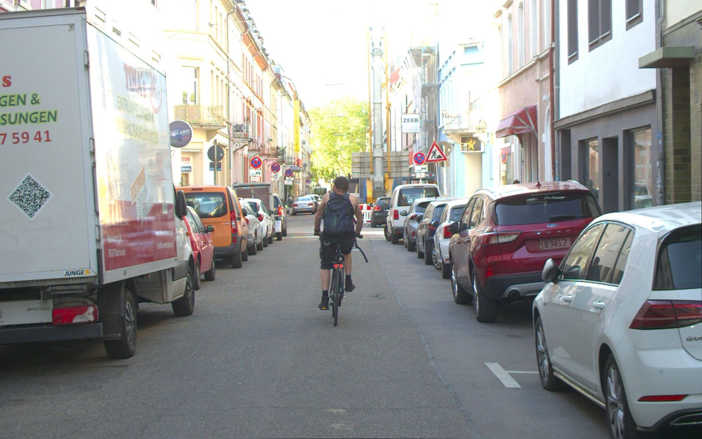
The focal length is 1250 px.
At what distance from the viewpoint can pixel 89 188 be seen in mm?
10832

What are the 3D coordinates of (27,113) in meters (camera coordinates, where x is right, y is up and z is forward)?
(-2.78, 0.87, 10.85)

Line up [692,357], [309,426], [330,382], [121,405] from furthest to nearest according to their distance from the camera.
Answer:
[330,382]
[121,405]
[309,426]
[692,357]

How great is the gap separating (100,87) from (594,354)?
5020 millimetres

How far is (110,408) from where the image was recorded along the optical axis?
9365mm

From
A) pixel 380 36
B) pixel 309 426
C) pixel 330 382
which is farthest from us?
pixel 380 36

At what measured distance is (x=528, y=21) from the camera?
39.4 meters

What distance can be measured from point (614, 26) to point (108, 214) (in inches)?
701

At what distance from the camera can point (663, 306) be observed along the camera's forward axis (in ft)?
23.1

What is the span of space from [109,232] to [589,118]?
19313 mm

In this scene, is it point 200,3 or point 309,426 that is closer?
point 309,426

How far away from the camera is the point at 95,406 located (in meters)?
9.53

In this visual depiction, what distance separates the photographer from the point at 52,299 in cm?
1319

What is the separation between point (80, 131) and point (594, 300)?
4.86 metres

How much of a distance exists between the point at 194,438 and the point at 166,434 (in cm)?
33

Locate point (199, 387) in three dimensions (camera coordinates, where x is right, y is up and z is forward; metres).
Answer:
(-1.23, -1.41, 10.27)

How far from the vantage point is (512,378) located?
1075cm

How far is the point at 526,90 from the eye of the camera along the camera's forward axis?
39799 mm

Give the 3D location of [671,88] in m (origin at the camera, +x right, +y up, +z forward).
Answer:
(5.48, 2.13, 21.27)

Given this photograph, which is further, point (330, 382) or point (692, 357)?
point (330, 382)

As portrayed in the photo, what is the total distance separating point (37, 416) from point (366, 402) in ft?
7.96

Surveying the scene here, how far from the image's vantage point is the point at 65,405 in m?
9.61
